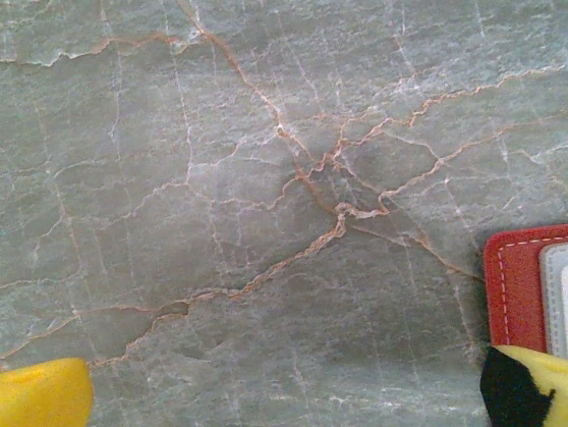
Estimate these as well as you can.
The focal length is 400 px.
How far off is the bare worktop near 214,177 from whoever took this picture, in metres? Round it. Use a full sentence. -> In camera coordinates, the bare worktop near 214,177 has a depth of 0.12 metres.
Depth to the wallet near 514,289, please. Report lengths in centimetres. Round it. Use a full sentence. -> The wallet near 514,289 appears at a camera distance of 11 centimetres.
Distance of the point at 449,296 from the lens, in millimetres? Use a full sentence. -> Measured from the camera, the point at 449,296 is 113 millimetres away.
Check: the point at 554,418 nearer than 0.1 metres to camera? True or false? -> True
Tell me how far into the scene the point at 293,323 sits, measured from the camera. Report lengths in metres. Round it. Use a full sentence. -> In this image, the depth of the point at 293,323 is roughly 0.12 metres.
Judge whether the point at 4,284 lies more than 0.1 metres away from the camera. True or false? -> True
